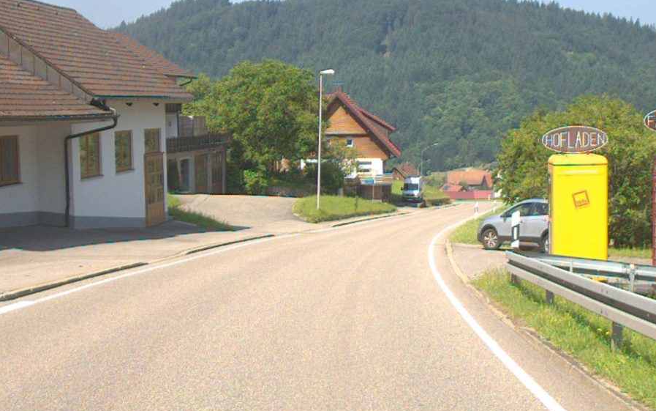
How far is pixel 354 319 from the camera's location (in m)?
15.6

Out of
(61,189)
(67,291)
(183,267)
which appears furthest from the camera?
(61,189)

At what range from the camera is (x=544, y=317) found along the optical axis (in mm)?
13616

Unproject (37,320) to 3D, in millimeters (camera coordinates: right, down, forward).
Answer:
(-3686, 1389, 14960)

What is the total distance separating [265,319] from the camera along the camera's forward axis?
15581 mm

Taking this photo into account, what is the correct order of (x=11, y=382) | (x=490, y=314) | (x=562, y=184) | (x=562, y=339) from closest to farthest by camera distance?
(x=11, y=382)
(x=562, y=339)
(x=490, y=314)
(x=562, y=184)

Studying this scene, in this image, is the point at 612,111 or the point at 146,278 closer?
the point at 146,278

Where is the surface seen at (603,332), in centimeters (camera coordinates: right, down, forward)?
(279, 122, 1197)

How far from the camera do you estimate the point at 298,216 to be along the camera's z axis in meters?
66.8

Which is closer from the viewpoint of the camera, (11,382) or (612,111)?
(11,382)

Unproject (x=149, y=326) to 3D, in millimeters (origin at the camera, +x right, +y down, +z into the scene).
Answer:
(-2183, 1408, 14422)

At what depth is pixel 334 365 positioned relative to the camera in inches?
445

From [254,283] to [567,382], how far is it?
1189 cm

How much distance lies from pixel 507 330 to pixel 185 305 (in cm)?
499

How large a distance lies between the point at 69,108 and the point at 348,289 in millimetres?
17870

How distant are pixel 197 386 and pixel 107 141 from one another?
1339 inches

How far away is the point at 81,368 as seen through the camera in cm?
1090

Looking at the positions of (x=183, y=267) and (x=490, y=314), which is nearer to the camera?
(x=490, y=314)

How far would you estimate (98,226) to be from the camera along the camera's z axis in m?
41.8

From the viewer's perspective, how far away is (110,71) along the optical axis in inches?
1749

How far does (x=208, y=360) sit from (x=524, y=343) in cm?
384

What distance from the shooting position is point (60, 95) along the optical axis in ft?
123

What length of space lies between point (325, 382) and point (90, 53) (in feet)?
121
